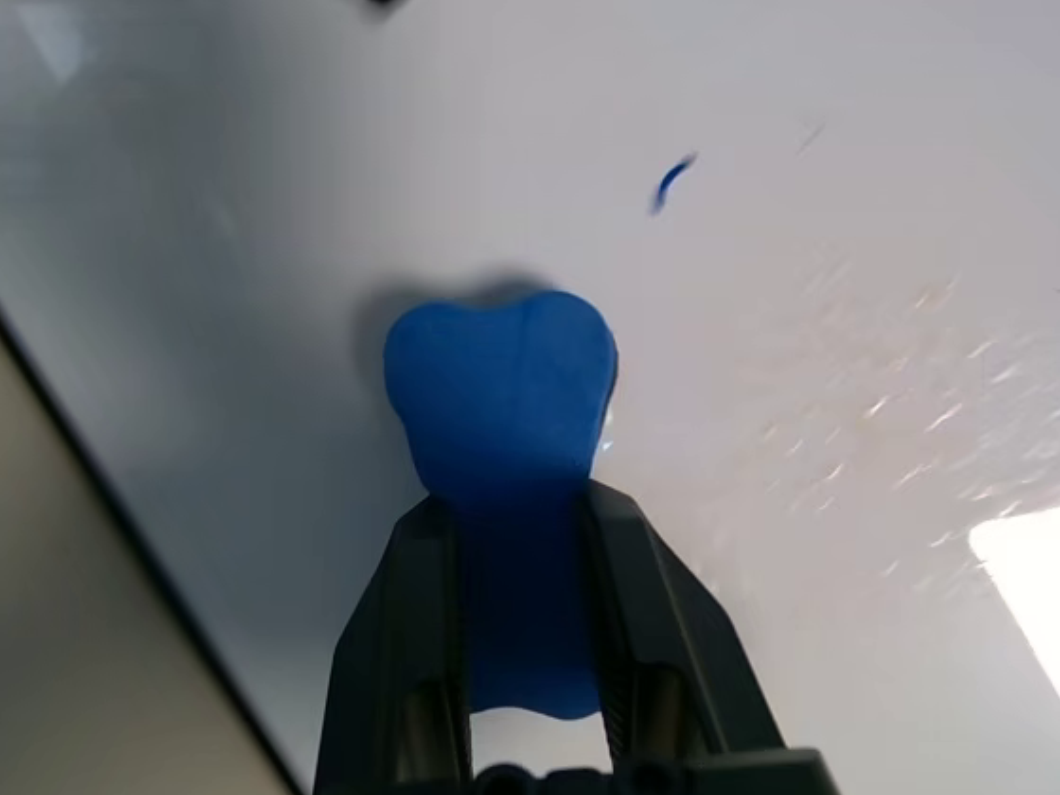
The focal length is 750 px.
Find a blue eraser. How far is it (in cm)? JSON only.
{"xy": [498, 392], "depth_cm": 12.7}
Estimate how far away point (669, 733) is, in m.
0.092
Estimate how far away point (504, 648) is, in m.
0.136
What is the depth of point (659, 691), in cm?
9.0
